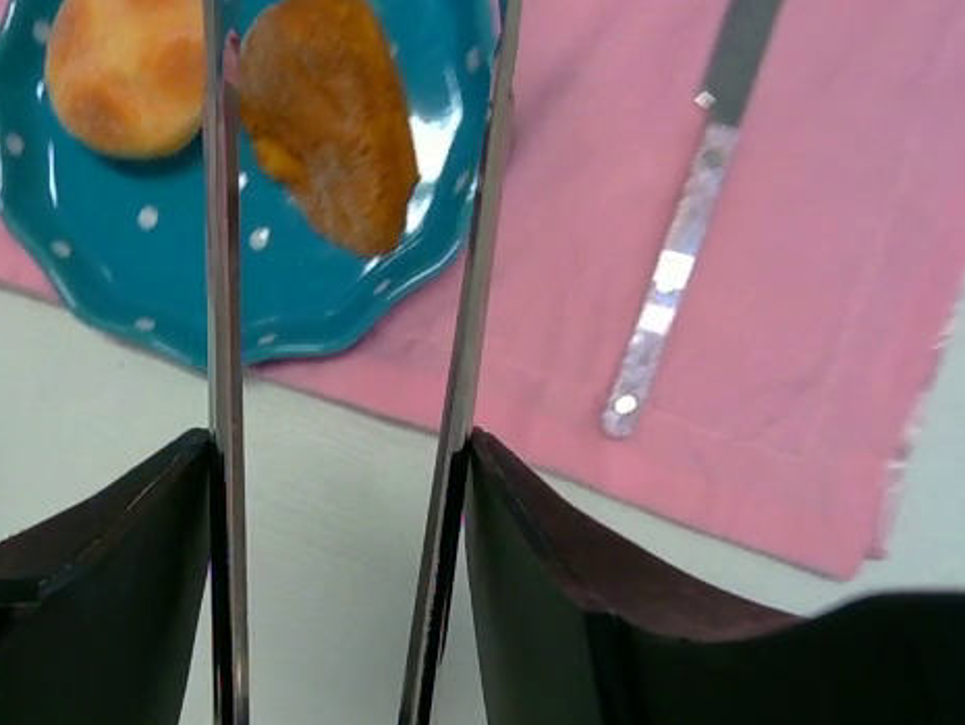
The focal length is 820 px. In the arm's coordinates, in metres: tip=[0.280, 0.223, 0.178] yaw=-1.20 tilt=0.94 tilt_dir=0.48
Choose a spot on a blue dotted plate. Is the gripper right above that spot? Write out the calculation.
Blue dotted plate: pixel (113, 229)
Spot straight below the gripper: (420, 425)
Gap right in the image ≈ -0.119 m
Gap up in the image ≈ 0.074 m
Image right, in the arm's axes = (cos(yaw), sin(yaw)) = (cos(-1.20), sin(-1.20)) = (0.362, -0.932)
Image up, in the arm's axes = (-sin(yaw), cos(yaw)) = (0.932, 0.362)
Move = gap right × image right + gap up × image up = -0.119 × (0.362, -0.932) + 0.074 × (0.932, 0.362) = (0.026, 0.138) m
New position = tip + move = (0.280, 0.223) + (0.026, 0.138) = (0.306, 0.361) m
Length of the move = √(0.026² + 0.138²) = 0.140 m
Lined up (within 0.02 m)? 0.140 ≥ 0.02, so no
